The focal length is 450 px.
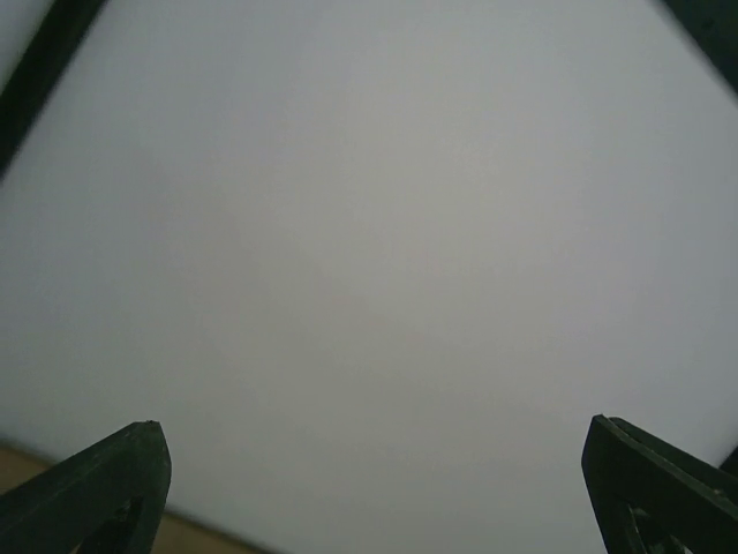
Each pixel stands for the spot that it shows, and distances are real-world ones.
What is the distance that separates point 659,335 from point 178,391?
2.362 feet

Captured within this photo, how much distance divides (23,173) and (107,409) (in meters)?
0.304

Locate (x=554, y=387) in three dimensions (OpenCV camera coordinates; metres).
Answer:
(0.281, 0.165, 0.701)

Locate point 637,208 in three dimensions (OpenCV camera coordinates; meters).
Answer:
(0.370, -0.102, 0.629)

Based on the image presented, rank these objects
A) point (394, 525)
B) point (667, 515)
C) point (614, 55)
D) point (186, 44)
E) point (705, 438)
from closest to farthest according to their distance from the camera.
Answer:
point (667, 515), point (186, 44), point (614, 55), point (394, 525), point (705, 438)

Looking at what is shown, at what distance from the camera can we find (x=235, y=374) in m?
0.606

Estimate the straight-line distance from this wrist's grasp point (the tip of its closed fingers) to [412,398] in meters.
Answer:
0.589

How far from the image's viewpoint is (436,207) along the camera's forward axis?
58.4 cm

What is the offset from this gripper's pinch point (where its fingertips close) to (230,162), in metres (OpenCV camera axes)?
(-0.169, -0.174, 0.434)

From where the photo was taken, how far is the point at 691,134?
61.1 centimetres

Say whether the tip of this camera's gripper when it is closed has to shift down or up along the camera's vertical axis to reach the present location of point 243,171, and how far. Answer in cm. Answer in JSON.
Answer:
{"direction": "up", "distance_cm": 16.4}

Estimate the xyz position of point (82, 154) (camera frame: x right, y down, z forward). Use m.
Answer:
(-0.327, -0.142, 0.502)

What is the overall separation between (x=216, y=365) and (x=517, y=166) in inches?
18.60

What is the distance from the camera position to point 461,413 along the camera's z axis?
2.253ft

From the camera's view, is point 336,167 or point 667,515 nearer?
point 667,515

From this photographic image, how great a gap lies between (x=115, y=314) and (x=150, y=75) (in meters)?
0.285

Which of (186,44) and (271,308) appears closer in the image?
(186,44)

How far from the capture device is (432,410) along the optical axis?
676 mm

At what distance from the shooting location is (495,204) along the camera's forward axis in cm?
59.5

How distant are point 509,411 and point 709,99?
51.7 cm

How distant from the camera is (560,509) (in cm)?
78.2

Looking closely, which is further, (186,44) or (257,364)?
(257,364)

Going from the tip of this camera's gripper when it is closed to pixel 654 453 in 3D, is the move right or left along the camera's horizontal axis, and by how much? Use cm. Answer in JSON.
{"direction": "right", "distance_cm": 4.5}

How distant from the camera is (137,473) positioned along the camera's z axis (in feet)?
0.274

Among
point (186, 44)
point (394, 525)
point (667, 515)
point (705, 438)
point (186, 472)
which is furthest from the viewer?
point (705, 438)

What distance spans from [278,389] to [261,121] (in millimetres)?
349

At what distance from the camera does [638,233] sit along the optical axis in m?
0.642
